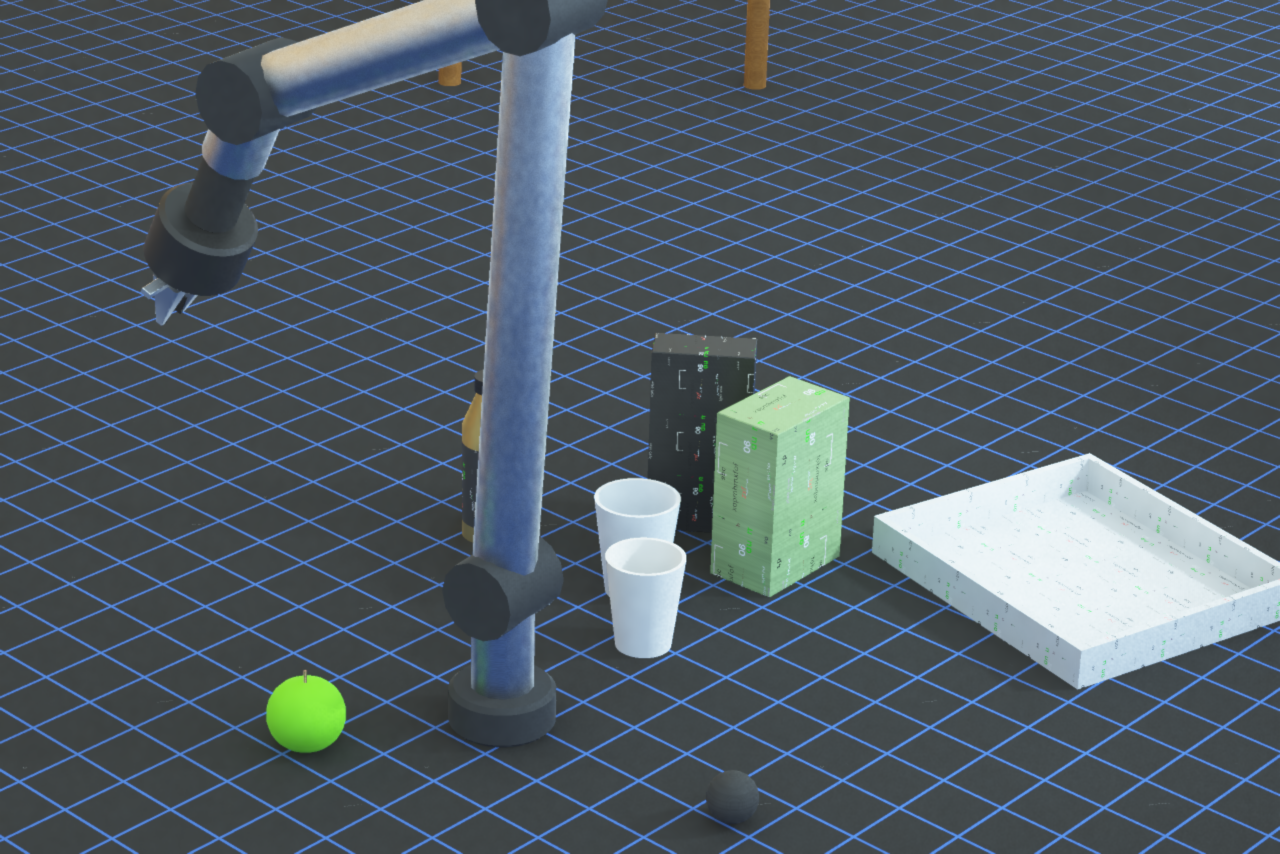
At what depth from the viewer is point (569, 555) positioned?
2.652m

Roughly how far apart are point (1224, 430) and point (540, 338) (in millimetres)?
944

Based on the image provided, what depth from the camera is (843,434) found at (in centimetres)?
260.7

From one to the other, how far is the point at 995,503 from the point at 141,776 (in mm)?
836

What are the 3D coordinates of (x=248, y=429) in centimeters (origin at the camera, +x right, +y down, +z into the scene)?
(-36.9, 0.2, 286.3)

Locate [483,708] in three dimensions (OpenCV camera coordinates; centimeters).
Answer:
(-12.1, 21.8, 234.8)

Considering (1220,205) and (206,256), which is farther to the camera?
(1220,205)

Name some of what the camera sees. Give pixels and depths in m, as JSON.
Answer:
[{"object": "tray", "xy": [1082, 568], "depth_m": 2.650}, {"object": "ball", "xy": [732, 797], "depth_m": 2.249}]

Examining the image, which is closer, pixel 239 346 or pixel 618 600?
pixel 618 600

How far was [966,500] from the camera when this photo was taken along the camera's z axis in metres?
2.704

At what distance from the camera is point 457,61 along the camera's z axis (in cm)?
217.1

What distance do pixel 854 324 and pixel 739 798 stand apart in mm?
967

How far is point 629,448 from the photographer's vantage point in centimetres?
284.8

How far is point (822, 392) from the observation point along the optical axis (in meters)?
2.603

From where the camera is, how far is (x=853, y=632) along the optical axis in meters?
2.542

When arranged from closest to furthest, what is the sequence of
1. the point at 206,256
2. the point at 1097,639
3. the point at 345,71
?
the point at 345,71 → the point at 206,256 → the point at 1097,639

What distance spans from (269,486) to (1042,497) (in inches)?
27.62

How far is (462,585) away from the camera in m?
2.319
